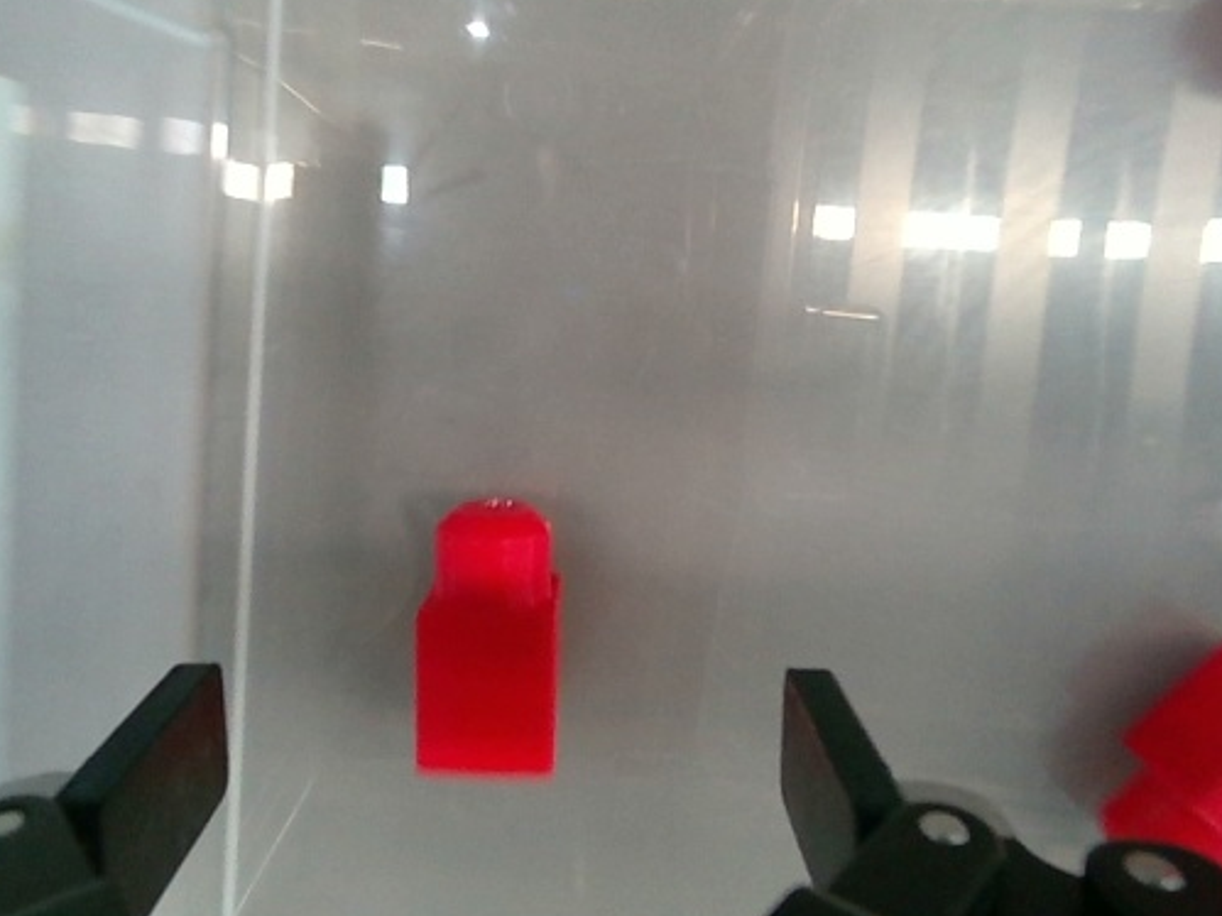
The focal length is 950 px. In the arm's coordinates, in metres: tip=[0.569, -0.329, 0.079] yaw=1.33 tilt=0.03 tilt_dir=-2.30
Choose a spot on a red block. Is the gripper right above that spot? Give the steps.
Red block: at (488, 623)
Going straight down, the gripper lands at: (520, 641)
Error right in the image ≈ -0.006 m
Error up in the image ≈ 0.004 m
Image right, in the arm's axes = (cos(yaw), sin(yaw)) = (cos(1.33), sin(1.33)) = (0.238, 0.971)
Image up, in the arm's axes = (-sin(yaw), cos(yaw)) = (-0.971, 0.238)
Move = error right × image right + error up × image up = -0.006 × (0.238, 0.971) + 0.004 × (-0.971, 0.238) = (-0.005, -0.005) m
Target = tip + move = (0.569, -0.329) + (-0.005, -0.005) = (0.564, -0.334) m
Length of the move = √((-0.005)² + (-0.005)²) = 0.007 m
Lined up (within 0.02 m)? 0.007 < 0.02, so yes
